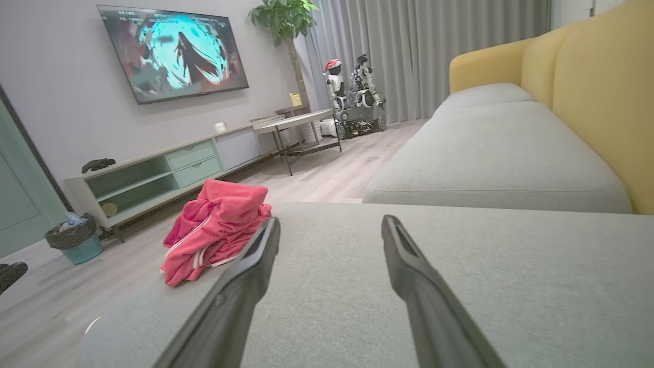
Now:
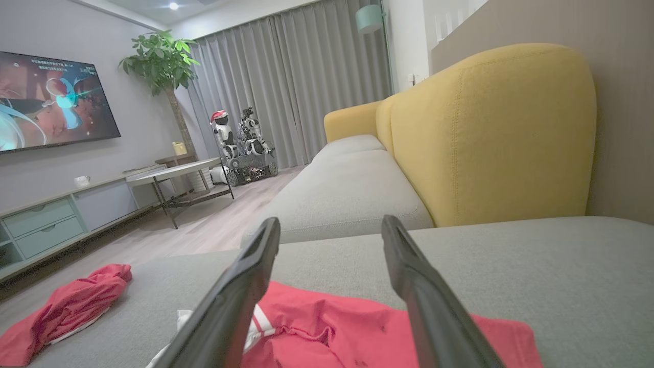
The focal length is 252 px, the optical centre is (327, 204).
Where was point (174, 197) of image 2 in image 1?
[289, 146]
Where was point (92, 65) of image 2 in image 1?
[226, 18]
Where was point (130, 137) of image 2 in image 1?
[256, 88]
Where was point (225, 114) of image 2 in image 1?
[338, 63]
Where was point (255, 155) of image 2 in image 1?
[364, 107]
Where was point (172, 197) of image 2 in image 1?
[287, 146]
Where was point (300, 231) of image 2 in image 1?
[437, 193]
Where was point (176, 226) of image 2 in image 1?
[291, 173]
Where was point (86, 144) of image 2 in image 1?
[223, 94]
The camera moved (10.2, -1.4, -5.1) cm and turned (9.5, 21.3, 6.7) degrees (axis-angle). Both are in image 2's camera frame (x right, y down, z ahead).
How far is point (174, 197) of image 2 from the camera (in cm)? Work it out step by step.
Match in image 1: (289, 146)
Lens distortion: small
Without the rotation = (289, 146) rotated by (-9.5, -21.3, -6.7) degrees = (179, 195)
Disparity in x = 179 − 174 = 5 px, too small to triangulate
Depth ≈ 285.7 cm
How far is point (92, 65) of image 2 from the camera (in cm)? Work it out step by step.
Match in image 1: (226, 18)
Lens distortion: too large to triangulate
Depth ≈ 230.6 cm
